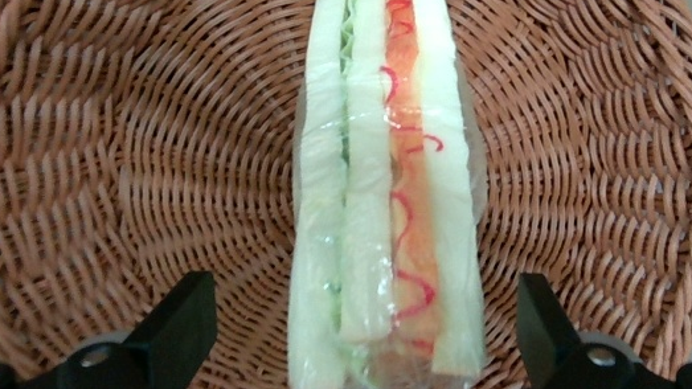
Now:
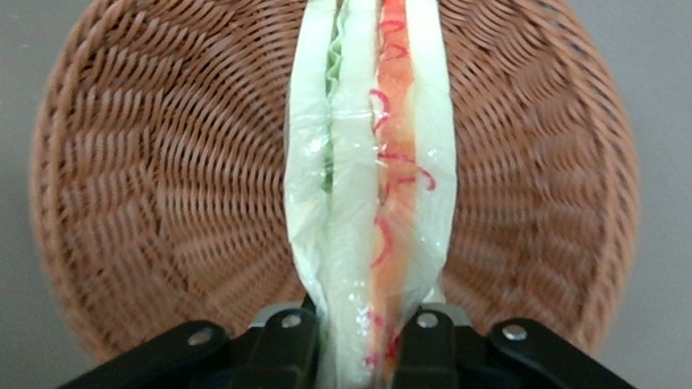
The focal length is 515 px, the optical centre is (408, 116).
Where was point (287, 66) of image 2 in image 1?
[297, 31]
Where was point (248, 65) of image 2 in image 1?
[246, 25]
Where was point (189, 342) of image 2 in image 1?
on the gripper
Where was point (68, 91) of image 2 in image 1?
[2, 41]
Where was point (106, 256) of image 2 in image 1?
[47, 258]
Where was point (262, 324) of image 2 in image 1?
on the gripper
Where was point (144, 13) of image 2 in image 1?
out of view
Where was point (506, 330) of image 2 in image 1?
on the gripper
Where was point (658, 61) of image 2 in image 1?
out of view
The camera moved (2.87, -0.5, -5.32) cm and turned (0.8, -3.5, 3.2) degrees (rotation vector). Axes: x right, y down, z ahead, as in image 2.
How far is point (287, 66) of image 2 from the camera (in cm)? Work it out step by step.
Match in image 1: (297, 31)
Lens distortion: small
Without the rotation = (297, 31) rotated by (-0.8, 3.5, -3.2) degrees = (325, 45)
Parallax in x = 325 - 287 = 38 px
Pixels from centre = 325 - 408 = -83 px
Depth = (focal length * move right - pixels from centre * move ahead) / parallax = (515 * 2.87 - (-83) * (-5.32)) / 38 = (1478.05 - 441.56) / 38 = 1036.49 / 38 = 27.3 cm
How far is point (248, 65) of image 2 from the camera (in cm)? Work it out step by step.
Match in image 1: (246, 25)
Lens distortion: small
Without the rotation = (246, 25) rotated by (-0.8, 3.5, -3.2) degrees = (276, 42)
Parallax in x = 276 - 248 = 28 px
Pixels from centre = 276 - 408 = -132 px
Depth = (focal length * move right - pixels from centre * move ahead) / parallax = (515 * 2.87 - (-132) * (-5.32)) / 28 = (1478.05 - 702.24) / 28 = 775.81 / 28 = 27.7 cm
